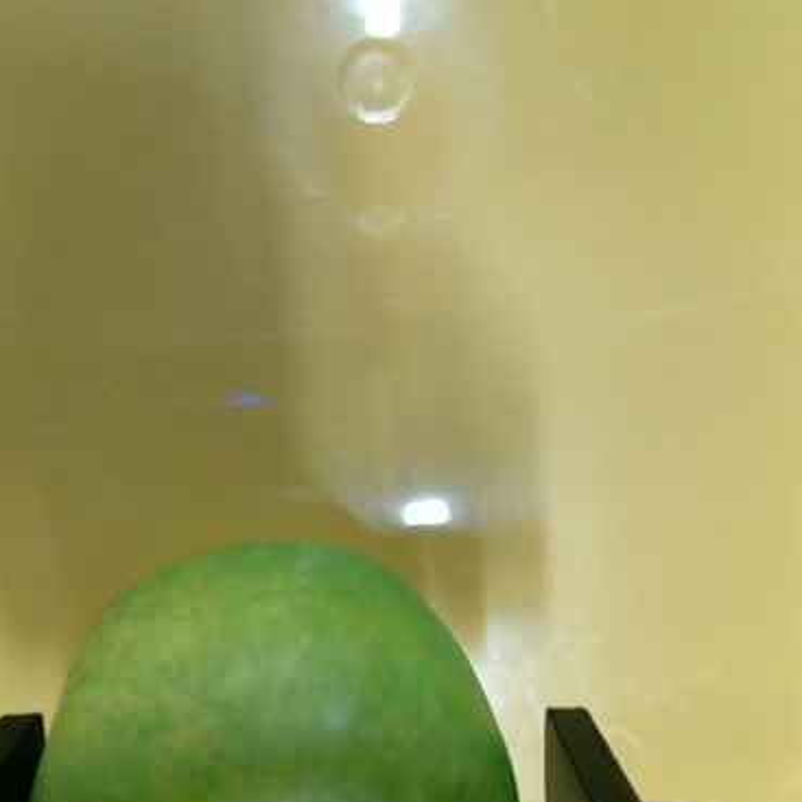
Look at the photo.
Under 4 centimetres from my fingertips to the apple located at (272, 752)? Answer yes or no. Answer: no
